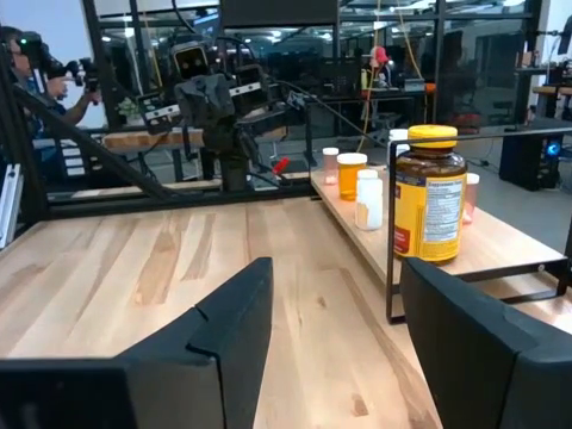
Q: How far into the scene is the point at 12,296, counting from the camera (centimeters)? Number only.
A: 48.5
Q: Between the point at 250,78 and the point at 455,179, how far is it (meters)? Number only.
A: 0.346
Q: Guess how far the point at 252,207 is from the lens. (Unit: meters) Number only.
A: 0.729
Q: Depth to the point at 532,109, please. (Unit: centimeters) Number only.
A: 386.5
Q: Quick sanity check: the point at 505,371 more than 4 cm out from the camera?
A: yes
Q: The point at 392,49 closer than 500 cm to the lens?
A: yes
